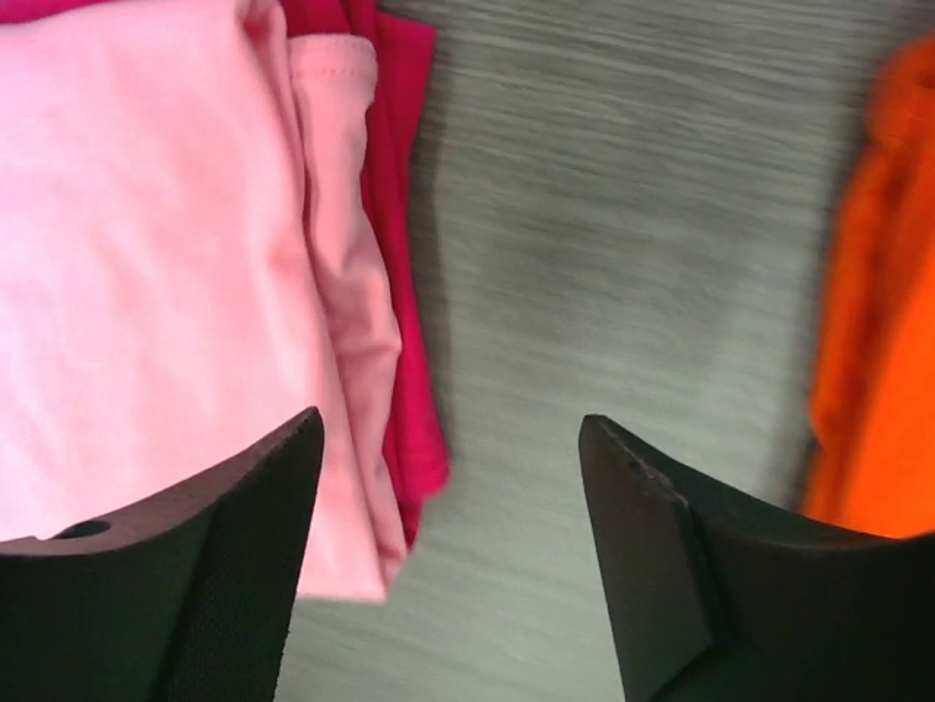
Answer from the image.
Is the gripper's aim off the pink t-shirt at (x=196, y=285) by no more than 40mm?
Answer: No
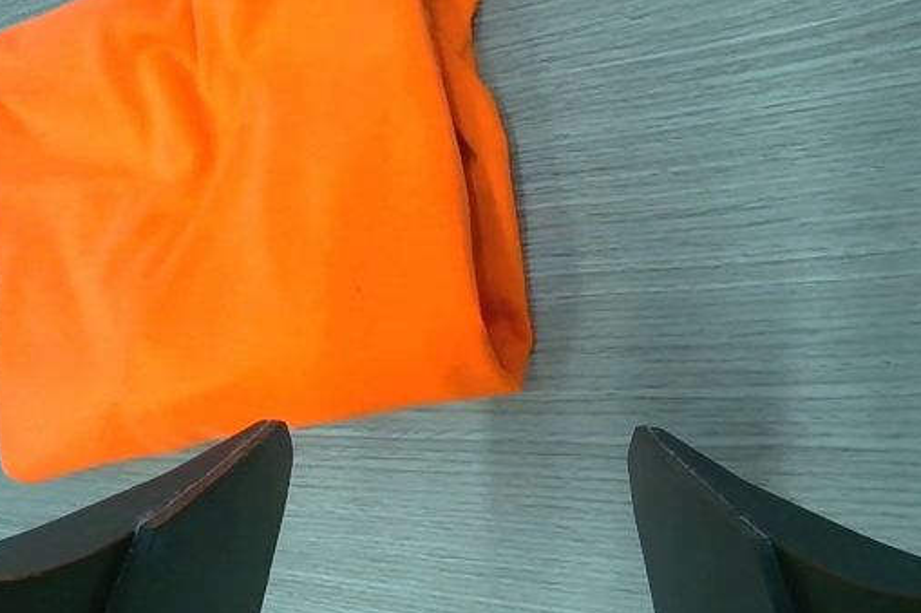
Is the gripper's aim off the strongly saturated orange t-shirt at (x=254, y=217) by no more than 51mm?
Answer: No
